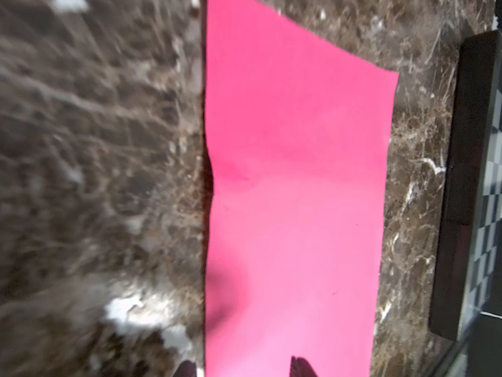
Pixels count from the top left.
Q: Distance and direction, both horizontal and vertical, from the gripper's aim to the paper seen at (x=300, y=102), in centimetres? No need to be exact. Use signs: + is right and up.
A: +3, +7
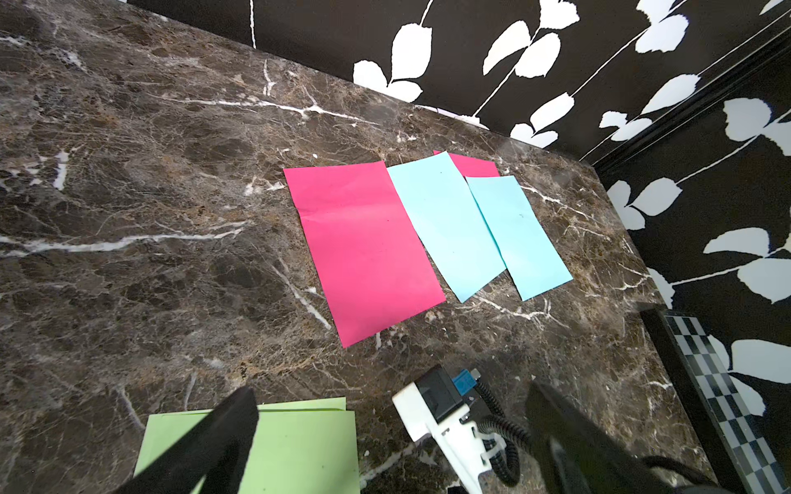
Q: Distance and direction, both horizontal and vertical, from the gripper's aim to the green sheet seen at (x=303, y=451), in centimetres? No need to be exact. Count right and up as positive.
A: -7, -16
